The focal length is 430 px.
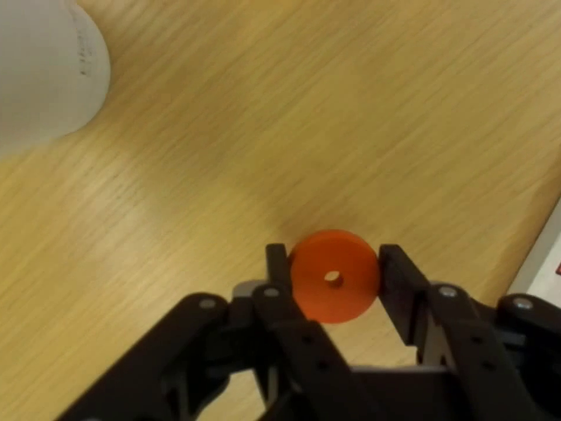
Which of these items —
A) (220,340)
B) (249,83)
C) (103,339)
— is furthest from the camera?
(103,339)

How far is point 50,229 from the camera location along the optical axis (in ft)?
0.63

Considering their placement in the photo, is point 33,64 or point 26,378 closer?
point 33,64

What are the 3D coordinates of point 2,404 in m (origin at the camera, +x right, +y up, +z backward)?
(-0.141, -0.098, -0.209)

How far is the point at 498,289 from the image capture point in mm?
207

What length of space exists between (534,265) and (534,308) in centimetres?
8.9

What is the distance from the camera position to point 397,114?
18.8 cm

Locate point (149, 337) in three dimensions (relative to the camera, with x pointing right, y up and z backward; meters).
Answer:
(-0.032, -0.031, -0.102)

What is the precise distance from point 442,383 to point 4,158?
190 millimetres

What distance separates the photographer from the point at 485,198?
7.76 inches

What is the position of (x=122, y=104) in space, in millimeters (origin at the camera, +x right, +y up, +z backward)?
(-68, 45, -181)

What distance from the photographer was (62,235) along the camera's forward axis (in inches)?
7.57

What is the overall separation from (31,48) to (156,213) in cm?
10.4

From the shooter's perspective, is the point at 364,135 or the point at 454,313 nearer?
the point at 454,313

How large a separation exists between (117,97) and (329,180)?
0.325ft

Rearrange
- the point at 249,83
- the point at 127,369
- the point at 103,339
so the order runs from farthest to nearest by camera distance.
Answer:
the point at 103,339 > the point at 249,83 > the point at 127,369

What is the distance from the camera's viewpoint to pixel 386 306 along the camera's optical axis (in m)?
0.16

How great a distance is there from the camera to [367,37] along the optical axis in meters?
0.18

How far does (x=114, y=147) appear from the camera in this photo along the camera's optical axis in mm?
185

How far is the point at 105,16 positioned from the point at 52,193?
0.263ft

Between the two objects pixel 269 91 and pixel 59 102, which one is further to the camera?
pixel 269 91

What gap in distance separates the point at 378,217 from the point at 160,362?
129 millimetres

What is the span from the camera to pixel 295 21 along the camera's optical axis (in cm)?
17.8
